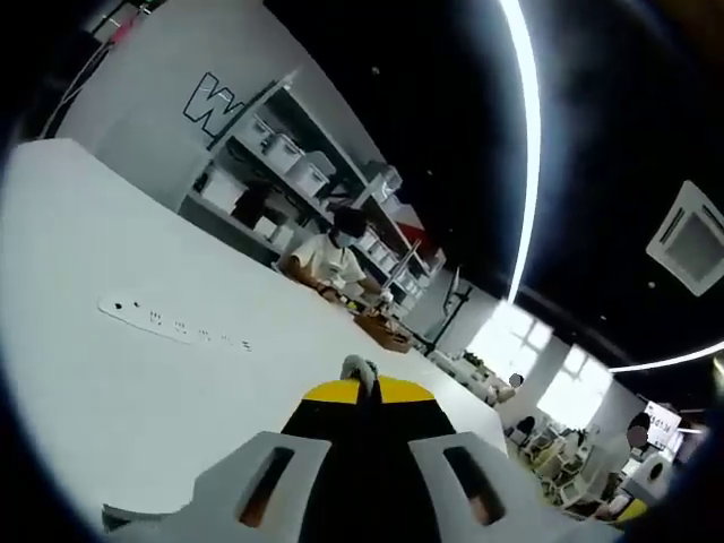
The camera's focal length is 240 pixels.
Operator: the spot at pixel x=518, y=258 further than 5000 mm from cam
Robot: No.
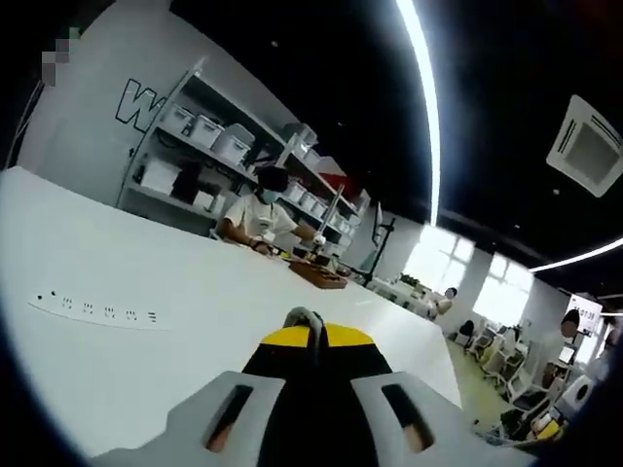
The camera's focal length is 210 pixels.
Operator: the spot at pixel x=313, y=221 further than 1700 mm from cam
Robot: Yes.
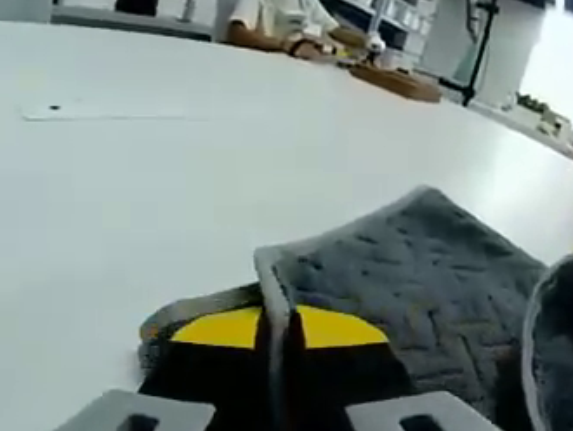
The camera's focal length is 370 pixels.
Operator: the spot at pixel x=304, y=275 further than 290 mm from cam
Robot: No.
